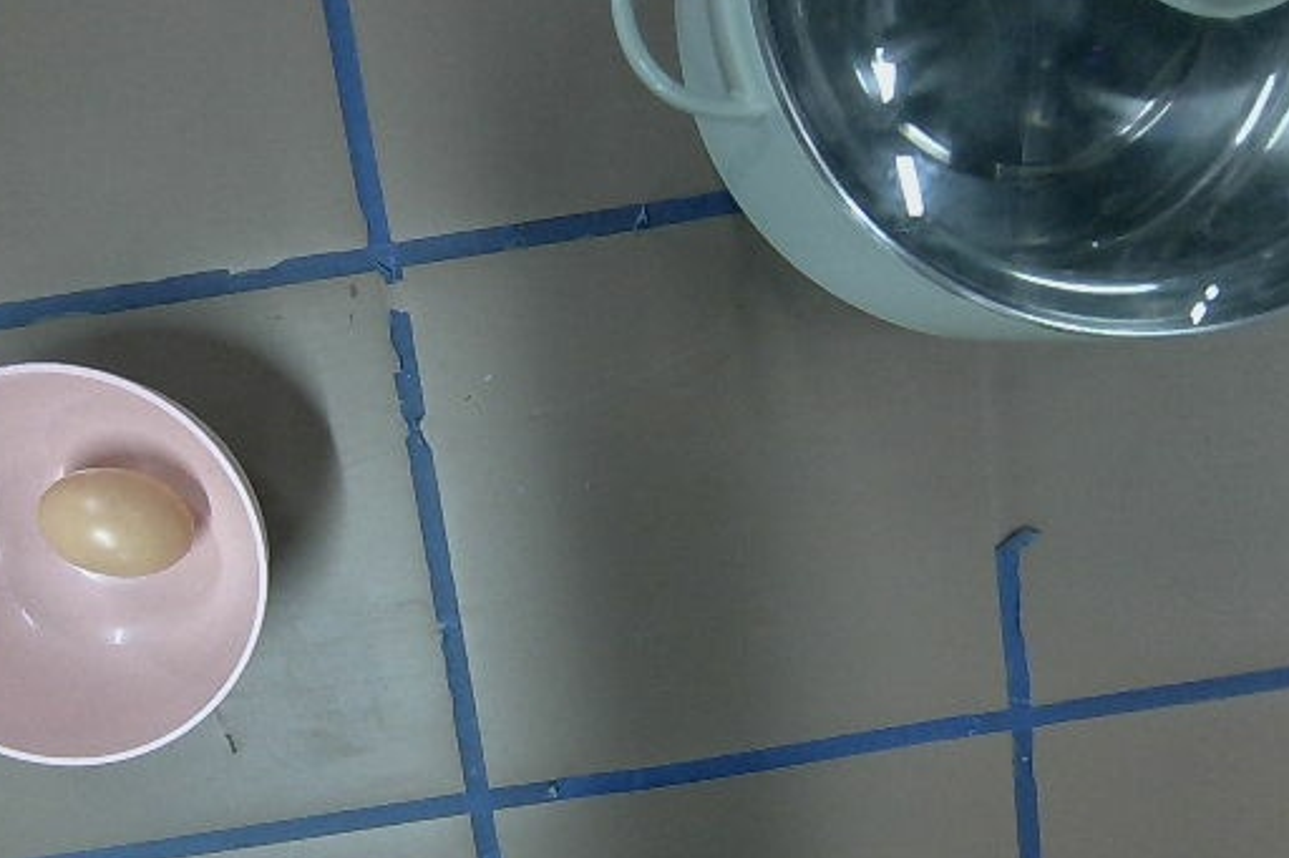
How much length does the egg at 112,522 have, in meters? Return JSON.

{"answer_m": 0.059}

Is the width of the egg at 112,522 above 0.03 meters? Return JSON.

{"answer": true}

